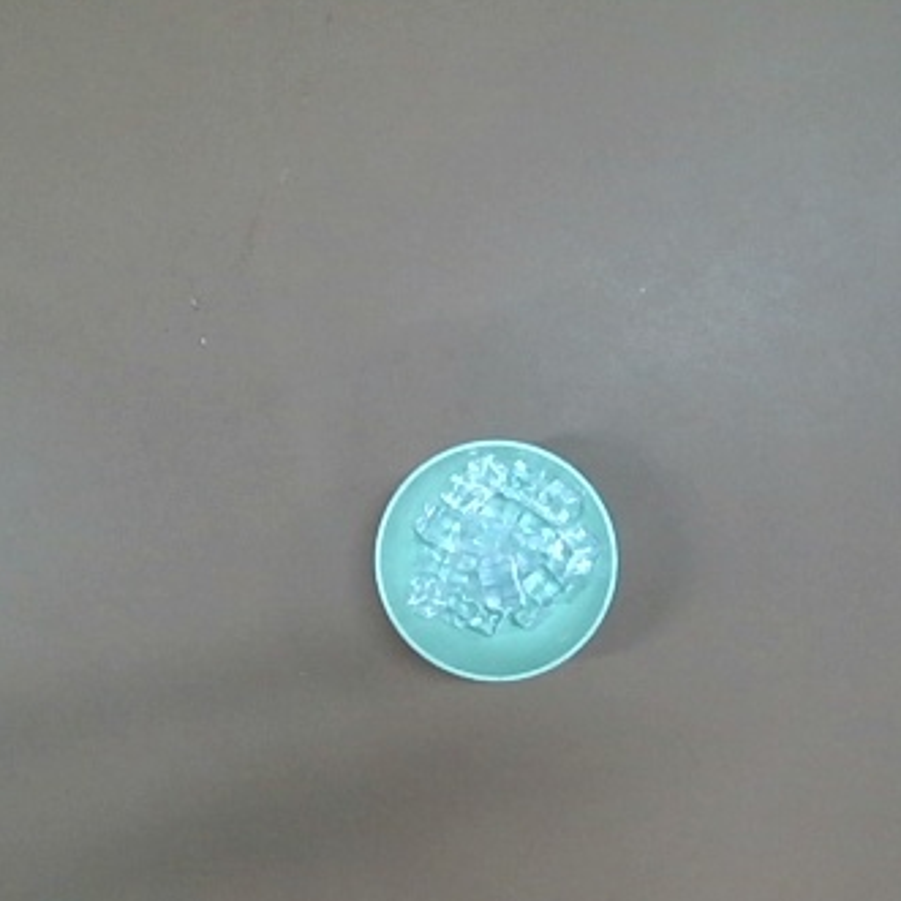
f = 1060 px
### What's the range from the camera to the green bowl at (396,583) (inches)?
It's 23.8 in away.

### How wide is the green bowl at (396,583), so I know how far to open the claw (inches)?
That'd be about 5.5 in.

